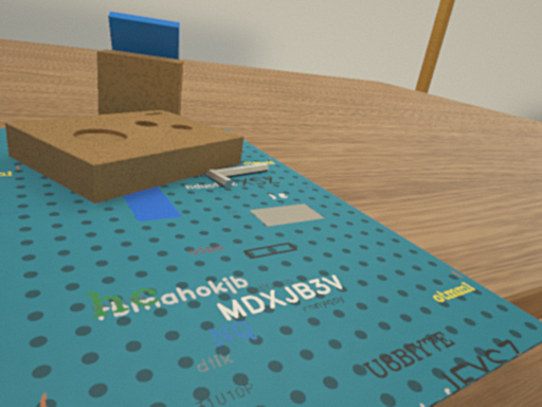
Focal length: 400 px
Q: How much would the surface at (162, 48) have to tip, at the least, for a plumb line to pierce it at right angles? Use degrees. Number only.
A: 66
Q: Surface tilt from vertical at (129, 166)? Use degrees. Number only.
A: 0
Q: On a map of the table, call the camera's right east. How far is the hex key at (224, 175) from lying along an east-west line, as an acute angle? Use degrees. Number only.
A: 43
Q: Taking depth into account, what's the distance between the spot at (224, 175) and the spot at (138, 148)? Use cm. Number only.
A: 7
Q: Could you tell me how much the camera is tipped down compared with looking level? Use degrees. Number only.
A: 23
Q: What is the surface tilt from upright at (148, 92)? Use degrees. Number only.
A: 0
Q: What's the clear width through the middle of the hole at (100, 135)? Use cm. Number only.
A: 4
